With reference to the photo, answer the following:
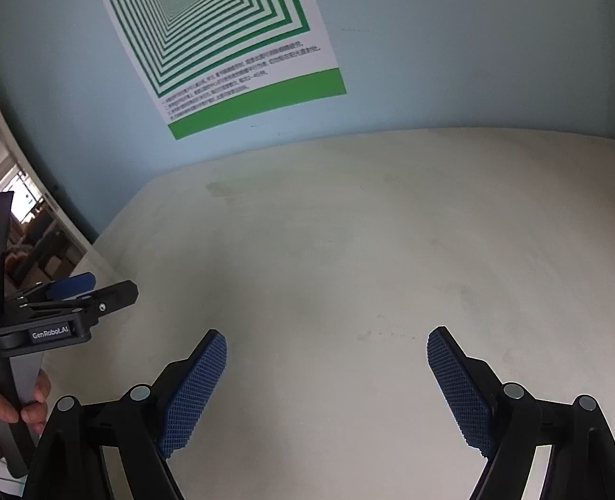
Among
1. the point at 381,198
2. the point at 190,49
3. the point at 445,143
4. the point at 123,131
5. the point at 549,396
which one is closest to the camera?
the point at 549,396

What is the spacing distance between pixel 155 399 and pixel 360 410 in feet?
0.52

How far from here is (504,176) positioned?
0.954 feet

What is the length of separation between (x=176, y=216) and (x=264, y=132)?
25.4cm

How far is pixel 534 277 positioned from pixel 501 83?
0.33m

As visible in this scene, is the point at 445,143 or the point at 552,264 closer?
the point at 552,264

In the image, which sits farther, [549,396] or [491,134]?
[491,134]

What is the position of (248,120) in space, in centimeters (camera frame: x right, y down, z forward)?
(-13.0, -27.8, 57.5)

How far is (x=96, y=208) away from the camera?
50.54 inches

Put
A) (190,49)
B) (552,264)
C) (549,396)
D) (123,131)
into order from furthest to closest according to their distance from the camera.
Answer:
(123,131), (190,49), (552,264), (549,396)

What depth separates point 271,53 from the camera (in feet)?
1.45

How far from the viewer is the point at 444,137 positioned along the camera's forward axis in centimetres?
39.4

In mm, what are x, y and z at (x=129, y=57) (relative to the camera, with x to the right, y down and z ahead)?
(-465, -489, 520)

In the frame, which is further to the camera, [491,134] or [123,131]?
[123,131]

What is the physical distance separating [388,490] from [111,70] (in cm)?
99.3

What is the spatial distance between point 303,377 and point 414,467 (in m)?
0.11

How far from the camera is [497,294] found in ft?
0.67

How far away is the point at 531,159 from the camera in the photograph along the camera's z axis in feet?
0.97

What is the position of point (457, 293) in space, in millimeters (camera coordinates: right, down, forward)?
(125, 36, 220)

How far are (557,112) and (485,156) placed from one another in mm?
188

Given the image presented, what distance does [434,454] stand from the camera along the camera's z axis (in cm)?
14.3

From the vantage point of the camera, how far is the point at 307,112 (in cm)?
51.4

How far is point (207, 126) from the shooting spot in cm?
62.6
